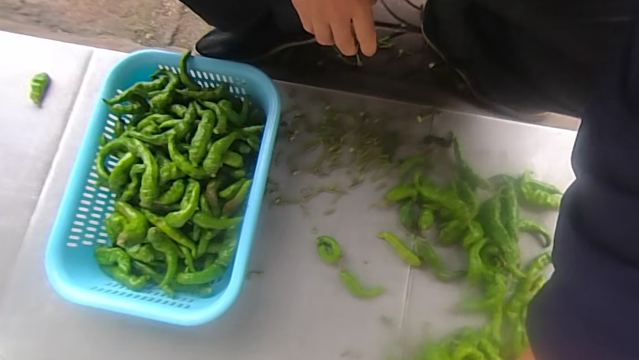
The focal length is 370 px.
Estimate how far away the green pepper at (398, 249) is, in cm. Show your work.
Opposite edges: (382, 231), (419, 265)
Real size ~ 7.6 cm
Size in pixels = sqrt((419 - 382)**2 + (265 - 231)**2) = 50 px
Depth = focal length * real size / size in pixels = 370 * 7.6 / 50 = 56.2 cm
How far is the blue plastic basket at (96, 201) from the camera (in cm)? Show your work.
Opposite edges: (193, 57), (133, 316)
Real size ~ 39.0 cm
Size in pixels = sqrt((193 - 133)**2 + (316 - 57)**2) = 266 px
Depth = focal length * real size / size in pixels = 370 * 39.0 / 266 = 54.2 cm
